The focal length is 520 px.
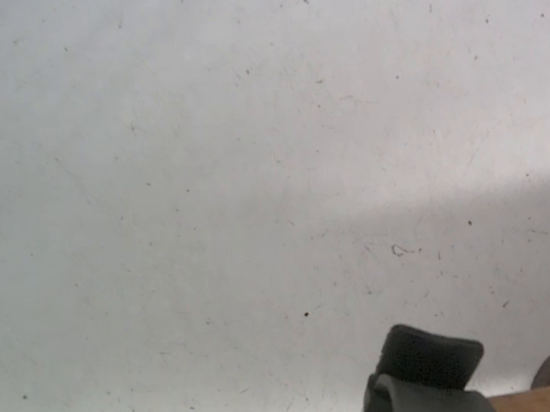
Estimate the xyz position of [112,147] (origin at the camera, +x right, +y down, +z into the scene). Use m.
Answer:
(-0.068, -0.022, 0.261)

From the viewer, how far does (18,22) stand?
0.917ft

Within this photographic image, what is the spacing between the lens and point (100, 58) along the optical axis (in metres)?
0.267

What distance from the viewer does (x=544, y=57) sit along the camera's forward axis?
21.3cm

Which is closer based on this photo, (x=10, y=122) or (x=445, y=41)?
(x=445, y=41)

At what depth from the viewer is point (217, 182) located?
9.66 inches

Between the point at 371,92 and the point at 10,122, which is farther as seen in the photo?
the point at 10,122

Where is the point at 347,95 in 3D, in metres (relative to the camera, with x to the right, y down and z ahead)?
(0.034, -0.044, 0.233)

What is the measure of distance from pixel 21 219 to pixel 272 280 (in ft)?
0.390

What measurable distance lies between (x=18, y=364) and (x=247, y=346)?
0.341 feet

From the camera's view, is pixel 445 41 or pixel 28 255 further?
pixel 28 255

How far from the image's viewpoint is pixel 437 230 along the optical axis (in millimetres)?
215

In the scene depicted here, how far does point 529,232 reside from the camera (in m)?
0.205

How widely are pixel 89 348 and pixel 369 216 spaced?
137mm

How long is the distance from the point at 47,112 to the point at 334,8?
5.40 inches

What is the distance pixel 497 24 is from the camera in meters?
0.219

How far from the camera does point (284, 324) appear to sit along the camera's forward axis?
228mm

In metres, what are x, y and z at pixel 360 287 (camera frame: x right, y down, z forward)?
(0.038, 0.034, 0.221)

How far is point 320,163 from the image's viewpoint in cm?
23.3

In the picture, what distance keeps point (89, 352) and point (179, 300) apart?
0.046 metres

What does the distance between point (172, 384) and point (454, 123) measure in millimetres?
164
